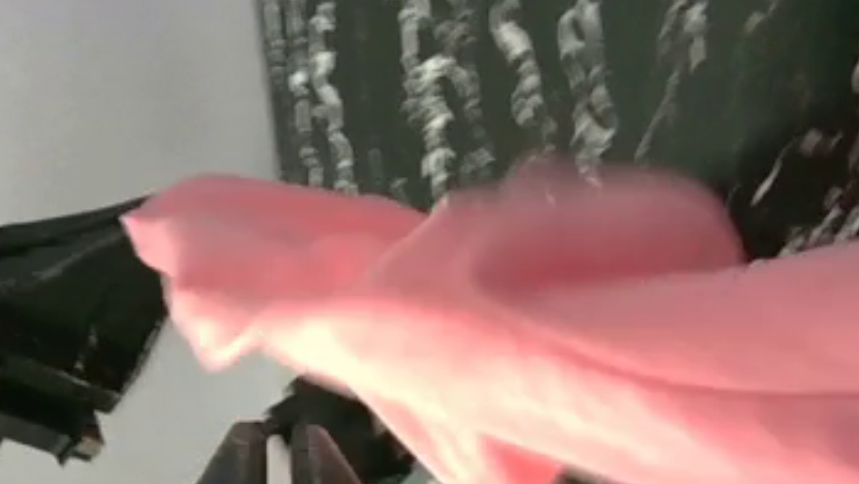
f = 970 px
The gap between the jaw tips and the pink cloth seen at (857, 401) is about 87 mm.
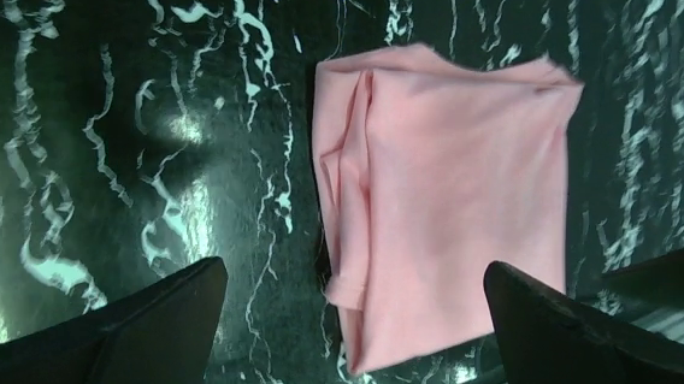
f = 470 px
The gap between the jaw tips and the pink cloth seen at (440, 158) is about 188 mm.
